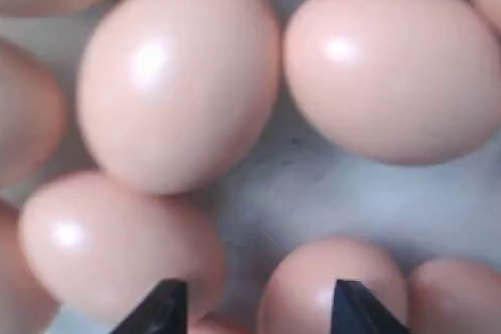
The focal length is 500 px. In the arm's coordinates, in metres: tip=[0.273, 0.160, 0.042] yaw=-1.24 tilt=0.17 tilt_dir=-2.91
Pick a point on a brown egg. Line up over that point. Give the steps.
Brown egg: pixel (398, 70)
Going straight down, the gripper lands at: (264, 191)
Offset right in the image ~ 0.025 m
Offset up in the image ~ 0.058 m
Image right, in the arm's axes = (cos(yaw), sin(yaw)) = (cos(-1.24), sin(-1.24)) = (0.325, -0.946)
Image up, in the arm's axes = (-sin(yaw), cos(yaw)) = (0.946, 0.325)
Move = offset right * image right + offset up * image up = 0.025 * (0.325, -0.946) + 0.058 * (0.946, 0.325) = (0.063, -0.005) m
Goal = tip + move = (0.273, 0.160) + (0.063, -0.005) = (0.336, 0.155) m
Length of the move = sqrt(0.063**2 + (-0.005)**2) = 0.063 m
Lined up before the move (within 0.02 m)? 0.063 >= 0.02, so no
